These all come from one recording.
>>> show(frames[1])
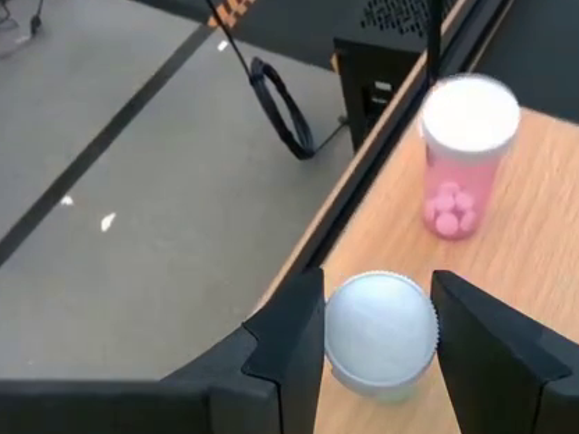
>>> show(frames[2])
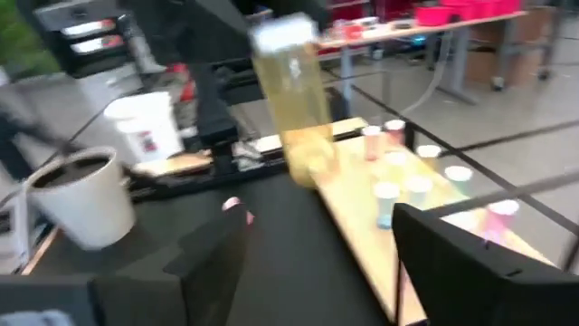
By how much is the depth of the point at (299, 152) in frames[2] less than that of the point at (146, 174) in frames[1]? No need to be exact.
126 centimetres
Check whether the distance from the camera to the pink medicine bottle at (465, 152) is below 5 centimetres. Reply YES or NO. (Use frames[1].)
NO
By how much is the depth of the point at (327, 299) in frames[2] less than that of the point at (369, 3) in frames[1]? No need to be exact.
33 centimetres
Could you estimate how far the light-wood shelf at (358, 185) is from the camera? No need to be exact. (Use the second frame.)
49 centimetres
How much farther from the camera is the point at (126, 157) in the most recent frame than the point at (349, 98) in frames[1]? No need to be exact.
189 centimetres
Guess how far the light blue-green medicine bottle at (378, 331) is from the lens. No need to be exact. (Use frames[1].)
10 centimetres
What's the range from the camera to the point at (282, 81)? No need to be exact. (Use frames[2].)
12 centimetres
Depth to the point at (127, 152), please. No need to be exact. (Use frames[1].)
144 centimetres
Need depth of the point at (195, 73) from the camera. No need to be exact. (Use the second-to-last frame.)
153 centimetres
